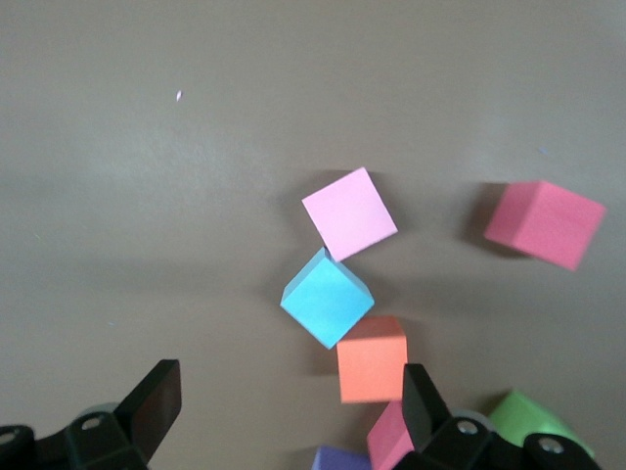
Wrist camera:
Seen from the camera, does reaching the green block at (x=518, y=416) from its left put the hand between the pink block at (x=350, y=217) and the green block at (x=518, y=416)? yes
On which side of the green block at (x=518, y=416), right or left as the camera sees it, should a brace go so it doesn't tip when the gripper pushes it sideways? right
